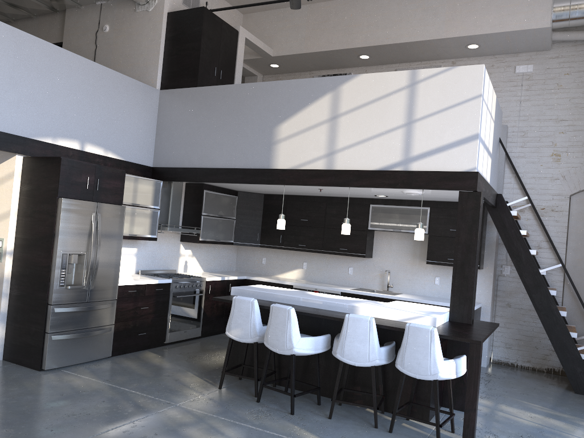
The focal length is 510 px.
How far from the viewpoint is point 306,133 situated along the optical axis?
6.04 meters

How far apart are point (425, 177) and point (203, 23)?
151 inches

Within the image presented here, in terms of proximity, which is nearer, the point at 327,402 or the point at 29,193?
the point at 327,402

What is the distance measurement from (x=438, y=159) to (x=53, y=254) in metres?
4.08

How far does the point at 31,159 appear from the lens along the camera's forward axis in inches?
212

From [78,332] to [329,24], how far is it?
5.89 metres

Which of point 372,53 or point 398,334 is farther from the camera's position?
point 372,53

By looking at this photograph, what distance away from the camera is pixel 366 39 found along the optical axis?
7.79m

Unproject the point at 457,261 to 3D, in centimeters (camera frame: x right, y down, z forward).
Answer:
(167, 35, 513)

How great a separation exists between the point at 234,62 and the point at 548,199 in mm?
5016

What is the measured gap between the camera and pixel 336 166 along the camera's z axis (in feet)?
19.1

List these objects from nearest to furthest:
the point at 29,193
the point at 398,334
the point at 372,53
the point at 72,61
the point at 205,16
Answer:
the point at 398,334 → the point at 29,193 → the point at 72,61 → the point at 205,16 → the point at 372,53

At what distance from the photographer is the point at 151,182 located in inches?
263

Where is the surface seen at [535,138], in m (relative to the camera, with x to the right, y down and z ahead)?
(3.54, -1.29, 7.35)

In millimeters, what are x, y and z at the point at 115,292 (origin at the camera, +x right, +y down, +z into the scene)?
(-2034, 761, 5827)

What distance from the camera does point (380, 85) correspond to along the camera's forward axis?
5641 mm

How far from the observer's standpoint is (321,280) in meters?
8.36

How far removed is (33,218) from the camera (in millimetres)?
5302

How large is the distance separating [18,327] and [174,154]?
2.92 meters

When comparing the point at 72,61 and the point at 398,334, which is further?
the point at 72,61

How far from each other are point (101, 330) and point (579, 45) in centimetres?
738

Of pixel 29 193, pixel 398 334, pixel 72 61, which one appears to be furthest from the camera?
pixel 72 61

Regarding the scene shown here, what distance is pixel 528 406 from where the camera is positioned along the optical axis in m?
5.37
